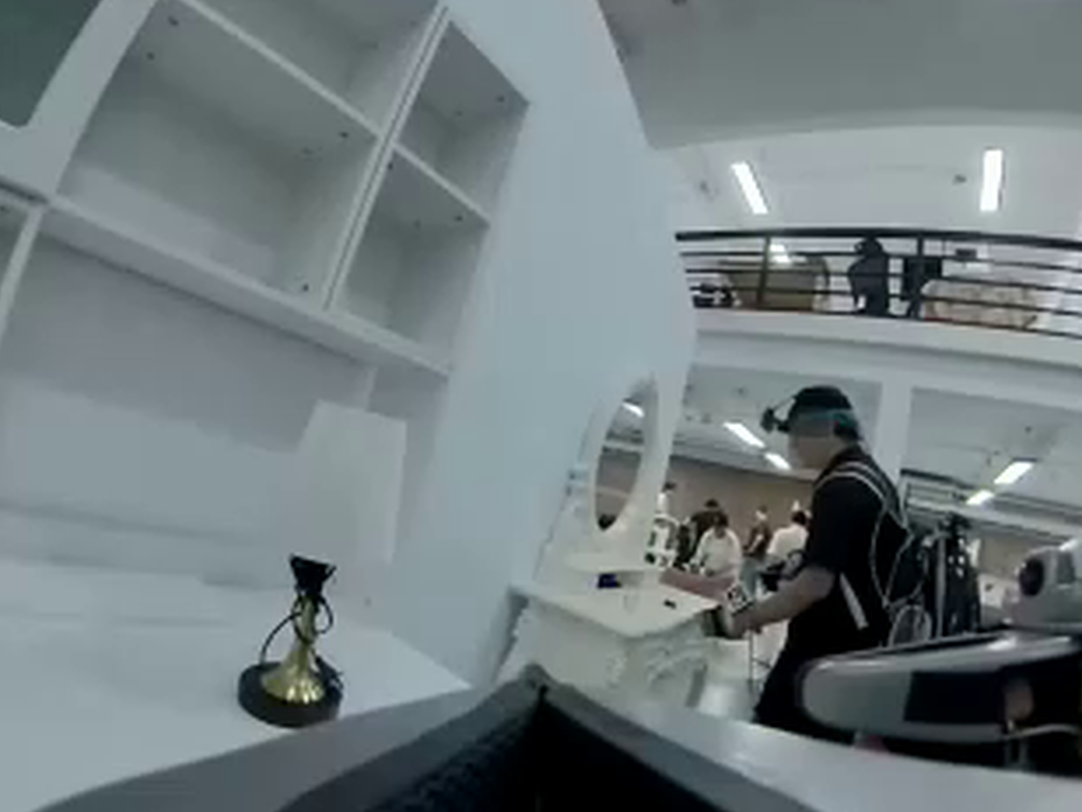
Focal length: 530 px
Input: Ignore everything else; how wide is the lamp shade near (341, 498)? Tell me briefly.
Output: Somewhere near 120 mm.
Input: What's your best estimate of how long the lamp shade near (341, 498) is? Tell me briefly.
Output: Estimated 173 mm.
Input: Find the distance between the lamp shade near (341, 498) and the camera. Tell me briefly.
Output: 566 mm from the camera.
